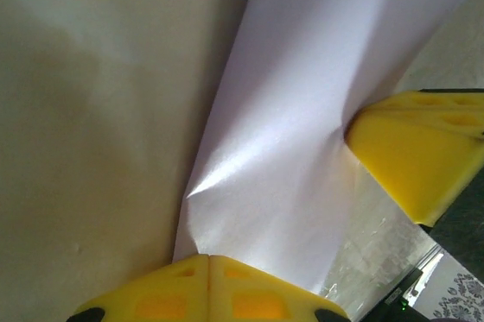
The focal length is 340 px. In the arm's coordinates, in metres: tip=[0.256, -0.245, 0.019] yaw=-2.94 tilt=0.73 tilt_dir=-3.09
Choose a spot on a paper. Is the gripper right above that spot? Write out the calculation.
Paper: at (341, 11)
Spot straight below the gripper: (196, 260)
Offset right in the picture: about 0.048 m
Offset up in the picture: about 0.063 m
Picture right, in the arm's axes = (cos(yaw), sin(yaw)) = (cos(-2.94), sin(-2.94)) = (-0.980, -0.200)
Picture up, in the arm's axes = (-sin(yaw), cos(yaw)) = (0.200, -0.980)
Move = offset right * picture right + offset up * picture up = 0.048 * (-0.980, -0.200) + 0.063 * (0.200, -0.980) = (-0.034, -0.071) m
Target = tip + move = (0.256, -0.245) + (-0.034, -0.071) = (0.222, -0.316) m
Distance to move = sqrt((-0.034)^2 + (-0.071)^2) = 0.079 m
Lined up (within 0.02 m)? 0.079 >= 0.02, so no
